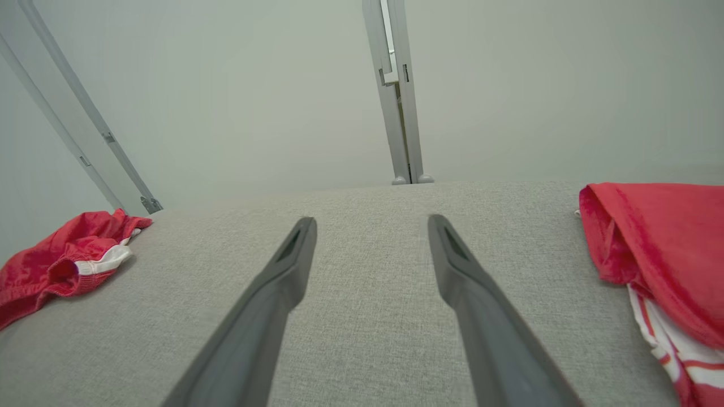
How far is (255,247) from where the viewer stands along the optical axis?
0.351m

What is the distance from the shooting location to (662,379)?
0.147 m

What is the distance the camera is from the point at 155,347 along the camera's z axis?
0.249 meters

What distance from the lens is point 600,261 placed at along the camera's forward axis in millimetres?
213

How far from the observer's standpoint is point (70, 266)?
361 mm

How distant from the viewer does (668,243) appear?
0.185m

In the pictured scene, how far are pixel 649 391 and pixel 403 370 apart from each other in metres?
0.139

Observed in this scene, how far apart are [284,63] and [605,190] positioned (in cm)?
66.8

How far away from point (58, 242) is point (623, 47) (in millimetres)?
971

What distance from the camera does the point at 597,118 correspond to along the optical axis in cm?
54.8

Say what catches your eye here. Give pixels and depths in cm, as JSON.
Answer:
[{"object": "crumpled garment", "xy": [62, 259], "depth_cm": 34.9}, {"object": "jersey", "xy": [668, 254], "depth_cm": 17.9}]

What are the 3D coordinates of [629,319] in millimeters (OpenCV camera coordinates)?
(179, 80, 179)

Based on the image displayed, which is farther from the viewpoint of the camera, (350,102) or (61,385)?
(350,102)

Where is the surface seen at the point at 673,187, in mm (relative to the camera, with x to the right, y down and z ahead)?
(261, -11, 221)

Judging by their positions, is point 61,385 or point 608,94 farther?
point 608,94

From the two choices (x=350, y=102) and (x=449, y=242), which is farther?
(x=350, y=102)

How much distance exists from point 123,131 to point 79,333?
91.4cm

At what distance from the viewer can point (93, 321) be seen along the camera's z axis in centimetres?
30.2
